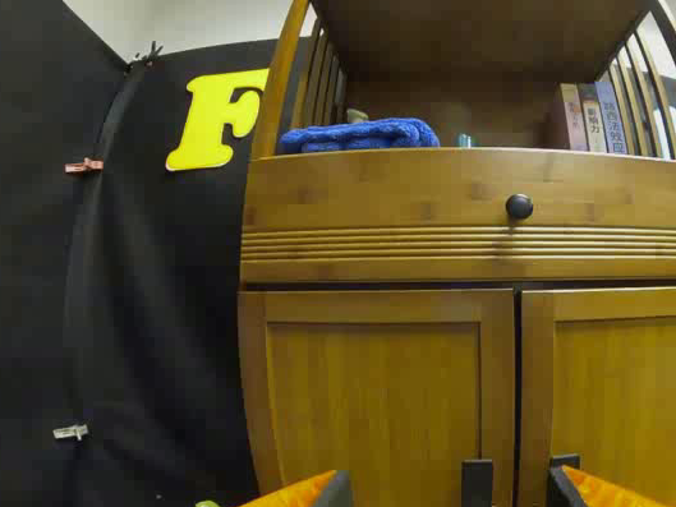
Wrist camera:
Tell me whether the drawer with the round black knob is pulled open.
No, that drawer is shut.
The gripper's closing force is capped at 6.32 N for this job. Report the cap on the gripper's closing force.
6.32 N
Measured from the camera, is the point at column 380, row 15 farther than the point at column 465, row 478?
Yes.
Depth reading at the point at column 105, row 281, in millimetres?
923
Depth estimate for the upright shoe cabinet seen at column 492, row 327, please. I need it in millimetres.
365
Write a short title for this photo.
Wooden cabinet beside a black curtain
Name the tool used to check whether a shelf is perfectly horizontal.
A spirit level
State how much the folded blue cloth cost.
The photo can't tell me what the blue cloth cost.
